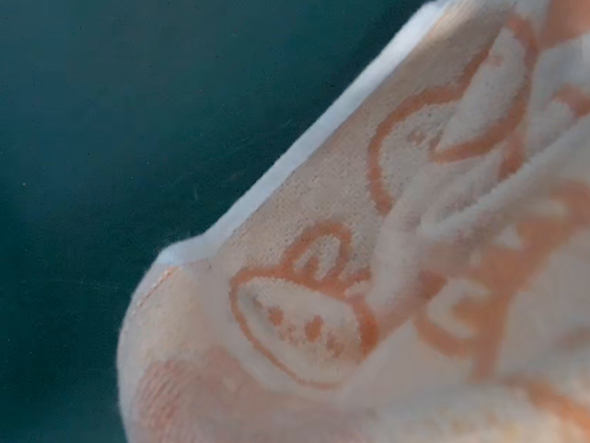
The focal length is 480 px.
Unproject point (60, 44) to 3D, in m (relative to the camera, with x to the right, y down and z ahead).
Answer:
(-0.095, -0.067, 0.177)

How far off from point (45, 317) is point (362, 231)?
0.125 metres

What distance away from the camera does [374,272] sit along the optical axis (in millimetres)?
149

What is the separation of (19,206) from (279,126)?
11.0 centimetres

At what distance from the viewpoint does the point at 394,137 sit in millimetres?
168

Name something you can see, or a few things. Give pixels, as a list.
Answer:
- cloth (500, 263)

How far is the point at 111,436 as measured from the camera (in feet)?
0.581

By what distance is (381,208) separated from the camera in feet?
0.524

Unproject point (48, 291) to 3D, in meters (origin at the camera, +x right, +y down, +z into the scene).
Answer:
(-0.099, 0.027, 0.178)

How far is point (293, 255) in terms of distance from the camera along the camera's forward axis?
164mm

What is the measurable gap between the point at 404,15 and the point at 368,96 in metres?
0.028

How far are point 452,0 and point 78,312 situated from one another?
0.166 m

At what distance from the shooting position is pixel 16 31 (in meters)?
0.178

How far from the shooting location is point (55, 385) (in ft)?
0.585

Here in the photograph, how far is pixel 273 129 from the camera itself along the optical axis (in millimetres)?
173
